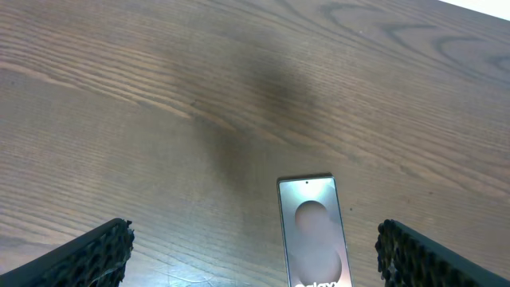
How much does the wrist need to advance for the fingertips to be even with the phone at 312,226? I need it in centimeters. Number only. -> 17.3
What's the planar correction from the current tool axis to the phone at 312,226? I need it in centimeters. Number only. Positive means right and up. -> [+7.0, -16.3]
